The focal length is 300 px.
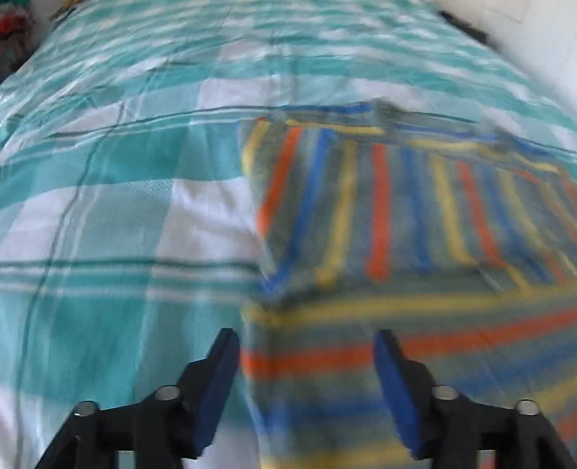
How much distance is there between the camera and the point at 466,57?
0.514 meters

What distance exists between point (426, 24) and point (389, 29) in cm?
29.4

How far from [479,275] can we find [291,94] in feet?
0.815

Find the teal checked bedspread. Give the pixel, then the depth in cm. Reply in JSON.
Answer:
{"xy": [93, 209], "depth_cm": 19.7}

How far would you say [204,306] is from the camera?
159 mm

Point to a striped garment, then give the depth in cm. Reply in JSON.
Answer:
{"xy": [429, 209], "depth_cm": 19.5}

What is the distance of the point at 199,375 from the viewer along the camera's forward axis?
0.081m

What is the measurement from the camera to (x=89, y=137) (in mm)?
255

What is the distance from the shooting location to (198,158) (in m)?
0.232

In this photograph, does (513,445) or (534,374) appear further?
(534,374)

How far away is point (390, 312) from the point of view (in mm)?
151

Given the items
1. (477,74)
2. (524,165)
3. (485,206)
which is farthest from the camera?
(477,74)

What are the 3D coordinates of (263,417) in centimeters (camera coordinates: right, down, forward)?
(-1.3, 8.7, 12.2)

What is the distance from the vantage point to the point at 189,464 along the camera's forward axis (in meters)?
0.106

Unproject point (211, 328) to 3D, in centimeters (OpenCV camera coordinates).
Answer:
(-4.2, 5.0, 15.1)

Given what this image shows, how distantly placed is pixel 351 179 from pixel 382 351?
14.4cm

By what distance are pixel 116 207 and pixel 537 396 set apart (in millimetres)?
322

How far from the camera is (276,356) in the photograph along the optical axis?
0.453 feet

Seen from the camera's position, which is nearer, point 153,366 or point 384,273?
point 153,366
